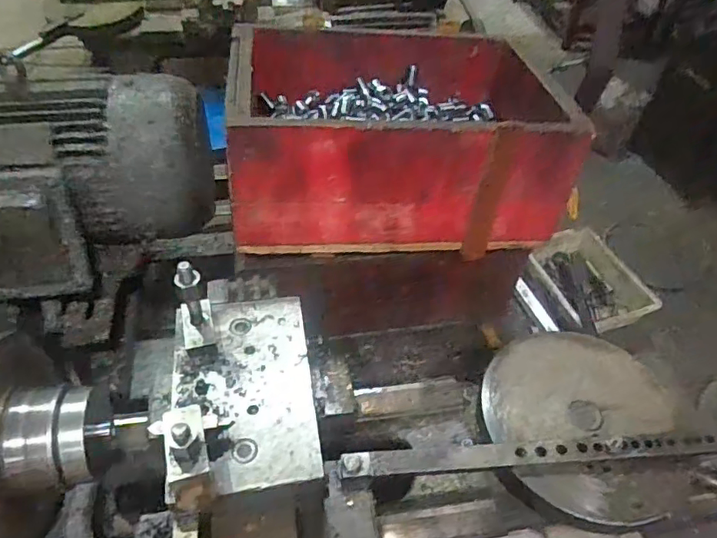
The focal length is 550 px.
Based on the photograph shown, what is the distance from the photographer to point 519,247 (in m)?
0.655

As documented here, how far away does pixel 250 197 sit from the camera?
52.4cm

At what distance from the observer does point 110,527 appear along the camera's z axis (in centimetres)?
48.1

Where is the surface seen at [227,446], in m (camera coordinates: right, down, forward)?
(-0.099, 0.134, 0.420)

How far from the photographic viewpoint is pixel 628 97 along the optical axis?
239.3 centimetres

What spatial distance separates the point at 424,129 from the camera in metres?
0.516

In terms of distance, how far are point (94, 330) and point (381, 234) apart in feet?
1.145

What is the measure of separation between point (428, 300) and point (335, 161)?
26.7 cm

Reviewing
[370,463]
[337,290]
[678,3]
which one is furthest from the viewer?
[678,3]

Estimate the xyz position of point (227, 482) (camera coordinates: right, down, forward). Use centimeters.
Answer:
(-9.4, 15.3, 39.8)

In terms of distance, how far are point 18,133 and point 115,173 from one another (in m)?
0.100

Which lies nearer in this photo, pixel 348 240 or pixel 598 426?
pixel 598 426

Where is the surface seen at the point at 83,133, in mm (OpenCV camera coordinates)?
(-288, -142, 580)

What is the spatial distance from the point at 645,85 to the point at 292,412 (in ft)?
8.484

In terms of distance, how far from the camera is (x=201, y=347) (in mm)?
475

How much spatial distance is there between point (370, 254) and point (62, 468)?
352 mm

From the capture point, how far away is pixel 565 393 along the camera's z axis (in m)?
0.529

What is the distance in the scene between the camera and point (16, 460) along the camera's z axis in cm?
35.5

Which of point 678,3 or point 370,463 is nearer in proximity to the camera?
point 370,463

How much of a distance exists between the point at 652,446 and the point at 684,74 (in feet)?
7.150

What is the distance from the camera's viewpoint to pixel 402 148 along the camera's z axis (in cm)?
52.3

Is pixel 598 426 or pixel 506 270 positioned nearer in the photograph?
pixel 598 426

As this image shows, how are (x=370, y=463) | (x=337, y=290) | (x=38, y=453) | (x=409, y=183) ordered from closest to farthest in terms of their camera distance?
(x=38, y=453)
(x=370, y=463)
(x=409, y=183)
(x=337, y=290)
